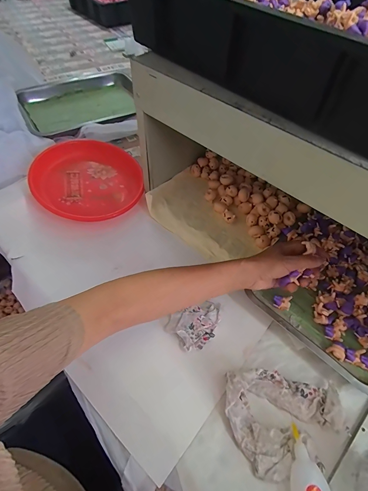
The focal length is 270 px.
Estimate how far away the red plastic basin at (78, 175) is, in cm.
61.8
